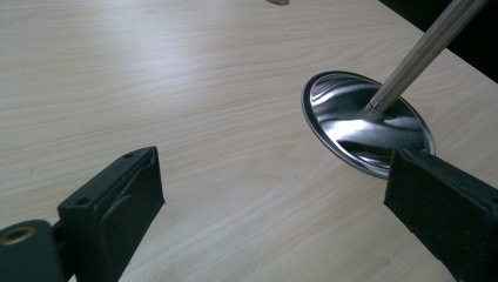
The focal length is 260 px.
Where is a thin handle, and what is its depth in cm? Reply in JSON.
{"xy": [388, 92], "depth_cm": 24.0}
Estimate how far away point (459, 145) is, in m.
0.28
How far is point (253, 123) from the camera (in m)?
0.23
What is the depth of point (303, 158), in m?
0.22
